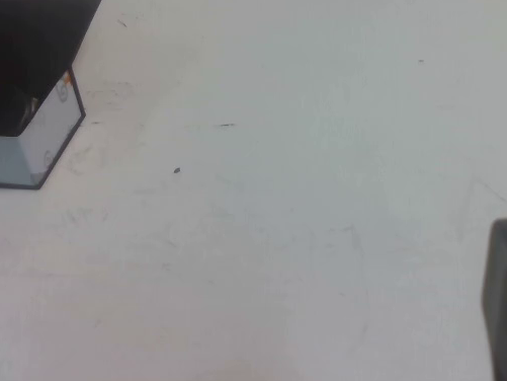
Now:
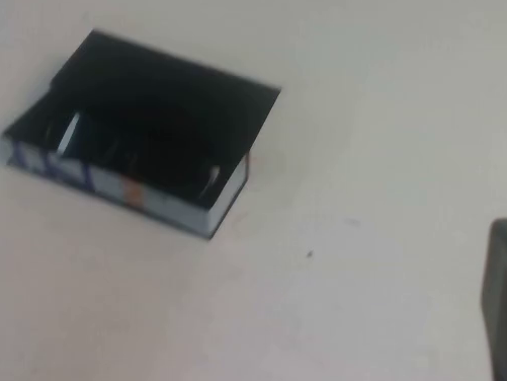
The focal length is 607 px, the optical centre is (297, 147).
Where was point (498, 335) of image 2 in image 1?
on the gripper
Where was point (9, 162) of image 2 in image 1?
out of view
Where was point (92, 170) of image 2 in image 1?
out of view
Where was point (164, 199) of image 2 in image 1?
out of view
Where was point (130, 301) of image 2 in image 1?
out of view
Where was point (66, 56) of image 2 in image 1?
out of view
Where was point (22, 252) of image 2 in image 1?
out of view
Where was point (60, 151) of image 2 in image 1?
out of view
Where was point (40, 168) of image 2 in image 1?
out of view
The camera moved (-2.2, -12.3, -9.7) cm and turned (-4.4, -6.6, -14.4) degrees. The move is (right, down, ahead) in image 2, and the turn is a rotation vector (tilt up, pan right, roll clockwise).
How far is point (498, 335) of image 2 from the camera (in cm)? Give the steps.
In image 1: it moves with the camera, so can't triangulate
Estimated depth: about 11.1 cm
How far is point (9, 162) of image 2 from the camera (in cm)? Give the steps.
In image 1: out of view, so can't triangulate
Estimated depth: about 47.8 cm
